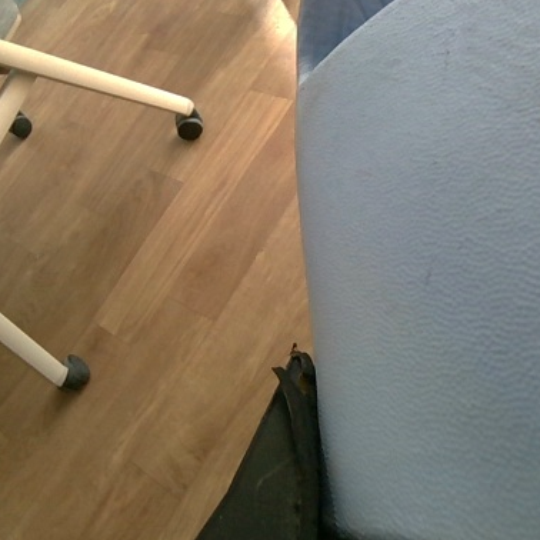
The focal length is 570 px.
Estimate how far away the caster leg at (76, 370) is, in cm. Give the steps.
Actual size: about 5.1 cm
Edges: (73, 391), (79, 357)
Apparent size = sqrt((79 - 73)^2 + (391 - 357)^2) = 35 px
Distance = focal length * actual size / apparent size = 570 * 5.1 / 35 = 83.1 cm
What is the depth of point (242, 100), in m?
1.075
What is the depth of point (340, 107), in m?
0.078
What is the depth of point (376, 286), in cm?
6.9
